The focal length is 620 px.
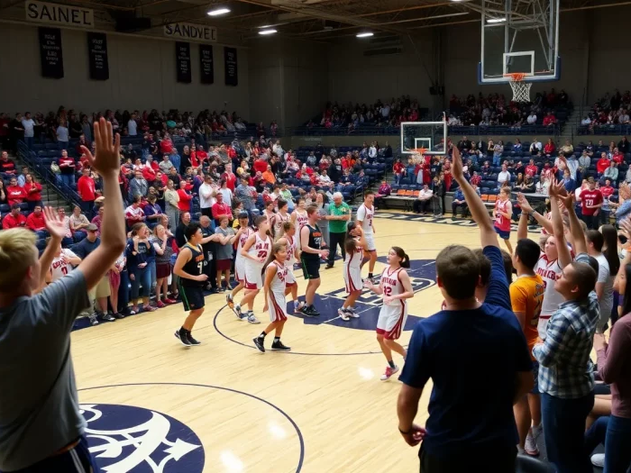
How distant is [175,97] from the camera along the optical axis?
2772 cm

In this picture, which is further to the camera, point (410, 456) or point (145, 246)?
point (145, 246)

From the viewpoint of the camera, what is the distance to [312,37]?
32.1 meters

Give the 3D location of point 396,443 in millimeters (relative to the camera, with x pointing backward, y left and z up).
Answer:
(-5838, -759, -1951)

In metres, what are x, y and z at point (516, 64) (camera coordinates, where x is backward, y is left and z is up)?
(-16.51, -5.36, 4.60)

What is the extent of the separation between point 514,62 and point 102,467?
48.3 feet

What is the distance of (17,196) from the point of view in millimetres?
14665

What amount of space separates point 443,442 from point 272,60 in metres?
29.8

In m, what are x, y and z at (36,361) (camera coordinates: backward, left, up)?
(-2.27, 1.01, -0.45)

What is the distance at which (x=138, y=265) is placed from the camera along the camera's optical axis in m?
10.6

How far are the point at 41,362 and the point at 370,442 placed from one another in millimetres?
4182

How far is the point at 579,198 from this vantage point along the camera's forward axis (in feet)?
51.3

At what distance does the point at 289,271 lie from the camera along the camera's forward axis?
10010 mm

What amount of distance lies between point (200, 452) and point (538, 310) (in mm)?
3312

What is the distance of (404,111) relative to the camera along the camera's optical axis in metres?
29.5

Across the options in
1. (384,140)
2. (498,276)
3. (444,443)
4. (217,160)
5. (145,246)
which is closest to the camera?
(444,443)

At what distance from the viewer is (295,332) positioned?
9594 mm

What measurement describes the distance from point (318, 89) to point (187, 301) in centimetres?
2598

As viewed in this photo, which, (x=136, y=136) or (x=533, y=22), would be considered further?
(x=136, y=136)

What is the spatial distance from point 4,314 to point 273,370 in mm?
5857

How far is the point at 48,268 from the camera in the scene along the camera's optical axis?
3074 millimetres

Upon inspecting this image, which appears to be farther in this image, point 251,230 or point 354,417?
point 251,230

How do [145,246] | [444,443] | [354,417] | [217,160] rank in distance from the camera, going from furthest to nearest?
[217,160] → [145,246] → [354,417] → [444,443]
